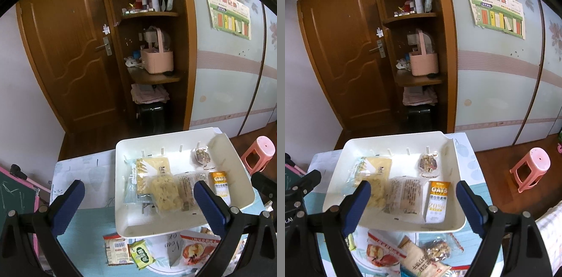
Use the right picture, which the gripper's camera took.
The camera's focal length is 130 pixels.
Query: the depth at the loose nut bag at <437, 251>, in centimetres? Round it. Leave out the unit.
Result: 19
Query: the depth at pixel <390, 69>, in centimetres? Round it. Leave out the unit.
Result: 116
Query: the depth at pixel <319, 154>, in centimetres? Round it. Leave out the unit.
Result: 45
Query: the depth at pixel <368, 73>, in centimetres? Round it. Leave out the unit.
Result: 114
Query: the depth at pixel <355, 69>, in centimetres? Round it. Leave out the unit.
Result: 107
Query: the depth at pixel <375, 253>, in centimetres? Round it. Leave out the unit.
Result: 16
